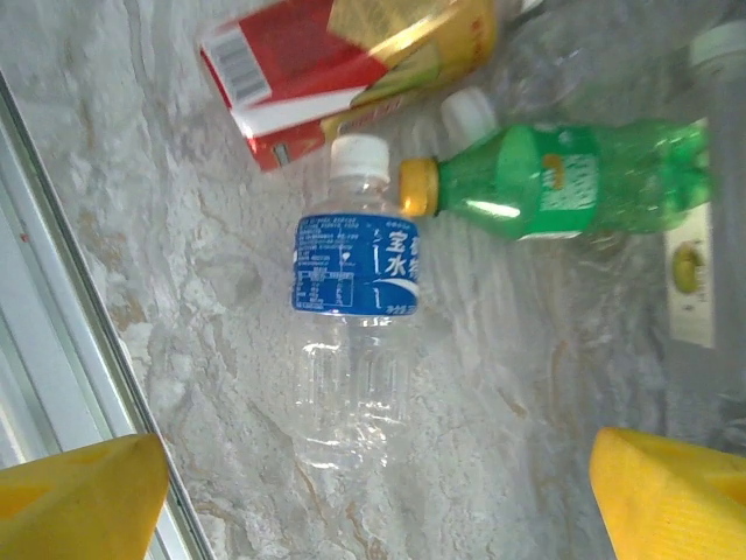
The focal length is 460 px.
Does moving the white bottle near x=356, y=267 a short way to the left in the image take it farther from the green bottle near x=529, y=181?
yes
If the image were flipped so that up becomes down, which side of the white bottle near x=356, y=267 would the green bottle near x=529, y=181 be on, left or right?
right
